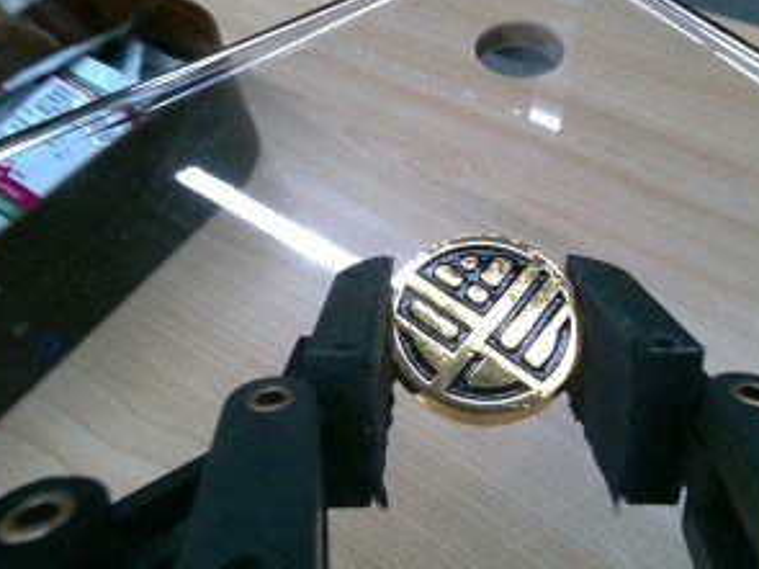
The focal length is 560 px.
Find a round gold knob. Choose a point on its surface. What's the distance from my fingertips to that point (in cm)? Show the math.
Where the fingertips would meet: pixel (472, 303), depth ≈ 11.2 cm
Round gold knob: pixel (484, 302), depth ≈ 9.3 cm
Ahead = object depth − fingertip depth = 9.3 − 11.2 = -1.9 cm
Right of the fingertips ≈ 0.1 cm
Down from the fingertips ≈ -0.1 cm
Distance = √(ahead² + right² + down²) = √((-1.9)² + 0.1² + (-0.1)²) = 1.9 cm
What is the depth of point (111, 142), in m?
0.199
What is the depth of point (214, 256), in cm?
24.8
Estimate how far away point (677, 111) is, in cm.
28.6
